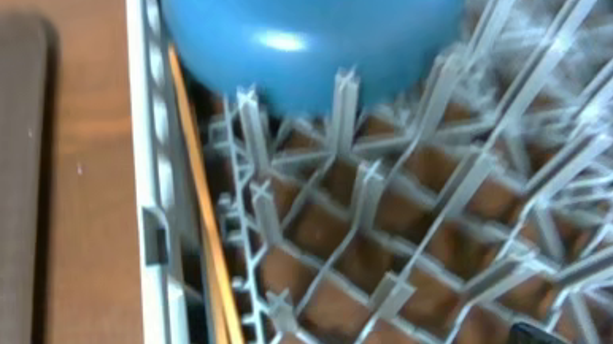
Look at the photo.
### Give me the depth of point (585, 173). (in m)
Close to 0.334 m.

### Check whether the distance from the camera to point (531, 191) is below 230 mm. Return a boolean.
false

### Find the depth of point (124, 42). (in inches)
15.7 in, roughly.

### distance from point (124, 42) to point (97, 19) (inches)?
~1.4 in

